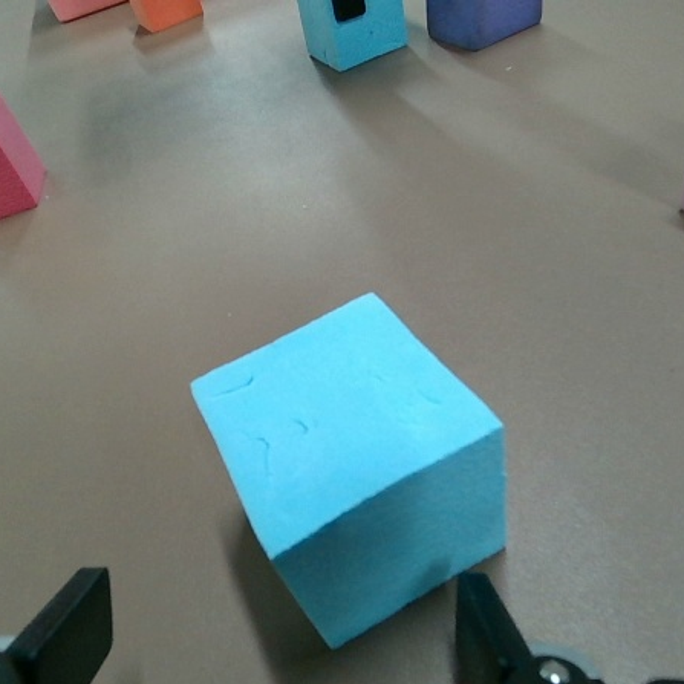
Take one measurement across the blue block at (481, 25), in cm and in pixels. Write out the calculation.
True size ≈ 7.9 cm
Opposite edges: (427, 25), (534, 25)
Apparent size = 534 - 427 = 107 px
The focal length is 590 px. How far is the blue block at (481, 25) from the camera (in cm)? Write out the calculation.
Depth = focal length * true size / apparent size = 590 * 7.9 / 107 = 43.6 cm
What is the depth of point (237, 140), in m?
0.415
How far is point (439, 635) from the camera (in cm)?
16.5
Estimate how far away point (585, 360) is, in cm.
21.9
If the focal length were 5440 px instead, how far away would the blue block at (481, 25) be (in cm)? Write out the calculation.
Depth = focal length * true size / apparent size = 5440 * 7.9 / 107 = 401.6 cm
